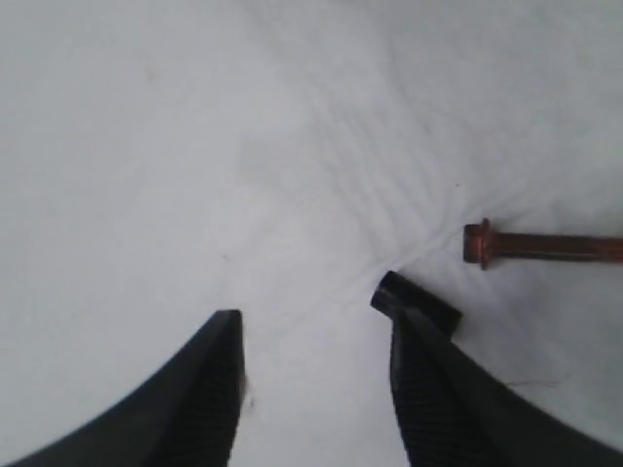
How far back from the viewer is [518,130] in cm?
19.3

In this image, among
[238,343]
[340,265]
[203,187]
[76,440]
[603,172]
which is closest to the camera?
[76,440]

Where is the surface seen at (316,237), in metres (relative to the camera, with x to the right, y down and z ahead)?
(0.002, 0.012, 0.220)

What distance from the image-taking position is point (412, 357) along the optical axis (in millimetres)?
98

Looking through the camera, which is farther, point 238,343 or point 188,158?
point 188,158

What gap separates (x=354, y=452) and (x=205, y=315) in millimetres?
93

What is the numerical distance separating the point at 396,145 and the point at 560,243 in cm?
7.5

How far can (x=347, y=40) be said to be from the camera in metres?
0.220

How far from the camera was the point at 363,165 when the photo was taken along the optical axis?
0.214m

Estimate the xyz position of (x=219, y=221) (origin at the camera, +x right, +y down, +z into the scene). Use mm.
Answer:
(-46, 4, 238)

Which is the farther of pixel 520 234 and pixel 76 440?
pixel 520 234

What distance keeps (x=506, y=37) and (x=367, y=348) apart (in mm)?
142

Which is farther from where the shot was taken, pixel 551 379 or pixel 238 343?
pixel 551 379

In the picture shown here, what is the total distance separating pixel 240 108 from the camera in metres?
0.237

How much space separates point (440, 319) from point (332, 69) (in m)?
0.120

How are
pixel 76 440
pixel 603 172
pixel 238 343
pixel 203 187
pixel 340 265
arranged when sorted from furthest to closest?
pixel 203 187 → pixel 340 265 → pixel 603 172 → pixel 238 343 → pixel 76 440

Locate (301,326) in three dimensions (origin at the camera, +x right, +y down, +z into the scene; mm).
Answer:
(-5, 52, 220)

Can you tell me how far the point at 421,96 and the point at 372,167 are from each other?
3.6 centimetres

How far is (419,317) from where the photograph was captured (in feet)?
0.356

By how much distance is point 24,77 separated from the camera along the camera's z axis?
0.285 metres

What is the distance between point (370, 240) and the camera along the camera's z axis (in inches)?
8.34

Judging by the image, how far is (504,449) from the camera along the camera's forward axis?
63 mm

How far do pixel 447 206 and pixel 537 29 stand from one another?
78 mm
